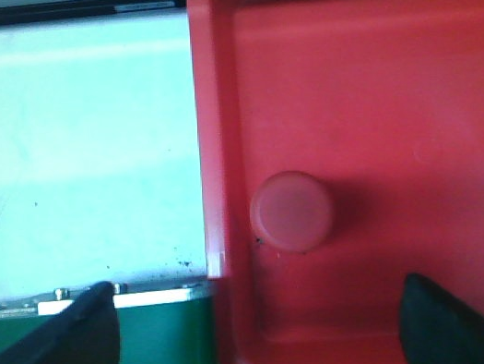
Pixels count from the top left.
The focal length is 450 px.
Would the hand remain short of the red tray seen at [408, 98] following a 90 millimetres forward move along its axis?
Yep.
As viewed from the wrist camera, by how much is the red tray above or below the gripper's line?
Up 23 millimetres.
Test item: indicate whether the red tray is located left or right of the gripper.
Right.
